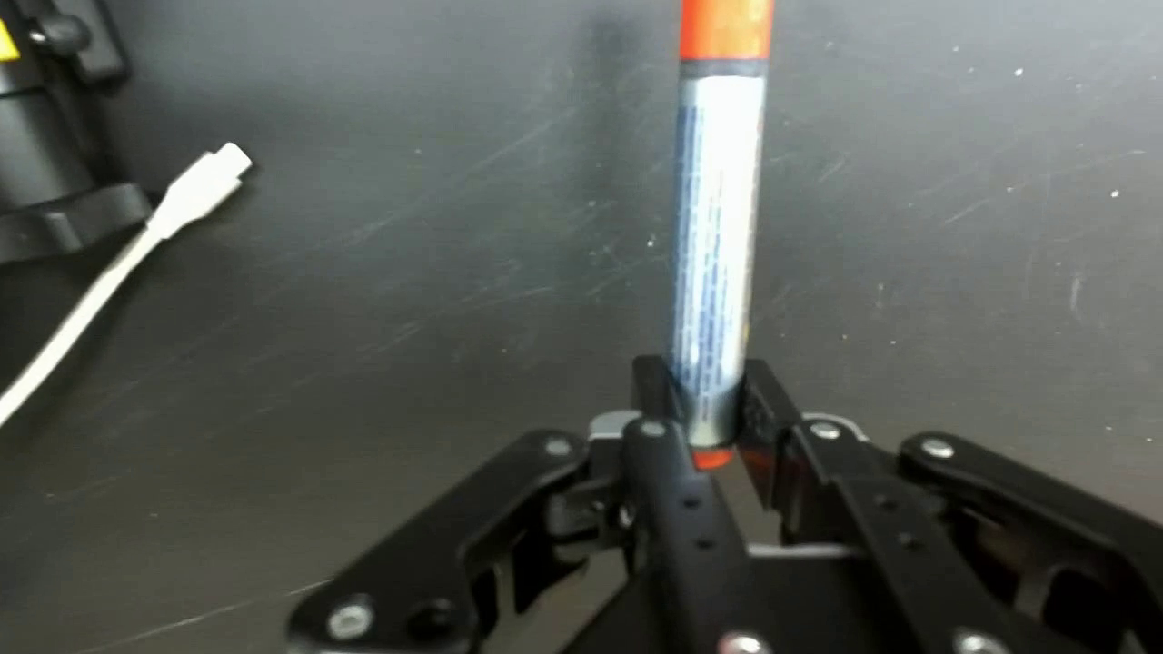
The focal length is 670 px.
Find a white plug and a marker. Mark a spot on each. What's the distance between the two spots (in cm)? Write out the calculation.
White plug: at (200, 187), depth: about 19.3 cm
Marker: at (717, 246), depth: about 15.0 cm
Offset in the image plane: about 14.3 cm
Depth offset = 19.3 - 15.0 = 4.3 cm
Straight-line distance = sqrt(offset in the image plane^2 + depth offset^2) = sqrt(14.3^2 + 4.3^2) = 14.9 cm
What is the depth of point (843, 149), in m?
0.207
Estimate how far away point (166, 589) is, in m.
0.254
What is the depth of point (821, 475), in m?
0.112
